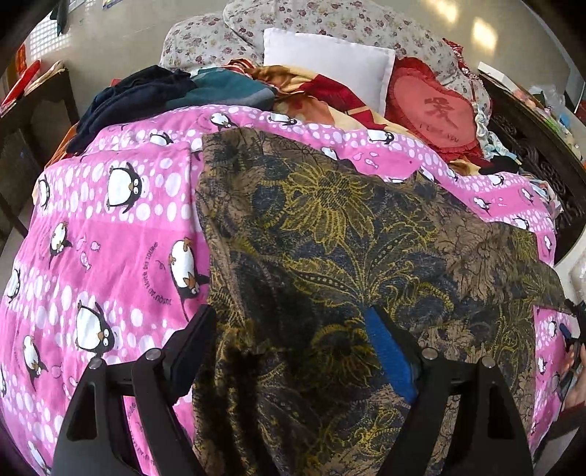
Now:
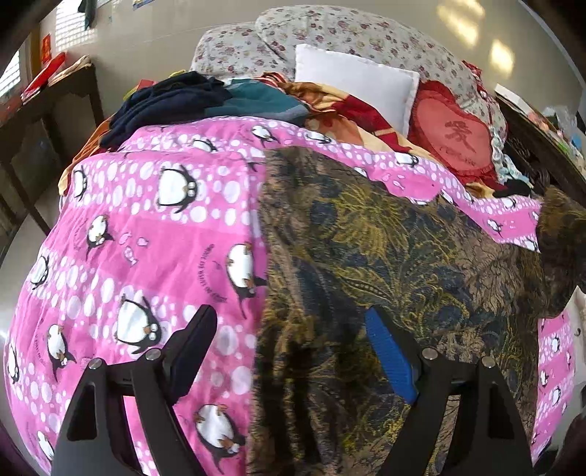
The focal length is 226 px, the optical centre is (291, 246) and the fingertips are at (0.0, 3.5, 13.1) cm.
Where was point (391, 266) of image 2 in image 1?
[354, 254]
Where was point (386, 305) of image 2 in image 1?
[349, 301]
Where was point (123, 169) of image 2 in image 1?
[78, 174]
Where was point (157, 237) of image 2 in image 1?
[107, 240]
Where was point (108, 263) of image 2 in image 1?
[67, 271]
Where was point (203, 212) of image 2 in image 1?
[147, 209]
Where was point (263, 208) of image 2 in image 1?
[201, 198]
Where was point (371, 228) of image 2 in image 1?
[326, 211]
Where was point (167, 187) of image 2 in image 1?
[115, 187]
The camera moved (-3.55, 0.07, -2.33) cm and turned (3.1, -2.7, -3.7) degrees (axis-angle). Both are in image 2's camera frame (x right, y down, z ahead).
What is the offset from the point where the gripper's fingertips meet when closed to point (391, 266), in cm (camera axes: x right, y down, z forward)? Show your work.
Same point in image 1: (354, 254)
Lens distortion: too large to triangulate
Estimated depth ≈ 19.4 cm
Right of the camera ≈ 9.2 cm
Down from the camera ≈ 1.9 cm
From the fingertips = (right, down, depth) - fingertips = (9.2, 1.9, 19.4) - (0.0, 3.5, 13.1) = (9.2, -1.6, 6.3) cm
Would closing now pinch that exact spot? no
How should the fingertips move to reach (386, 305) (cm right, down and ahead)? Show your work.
Same point in image 1: (349, 301)
Lens distortion: too large to triangulate
Estimated depth ≈ 18.1 cm
Right of the camera ≈ 8.3 cm
Down from the camera ≈ 5.2 cm
From the fingertips = (right, down, depth) - fingertips = (8.3, 5.2, 18.1) - (0.0, 3.5, 13.1) = (8.3, 1.7, 5.0) cm
Would closing now pinch that exact spot? no
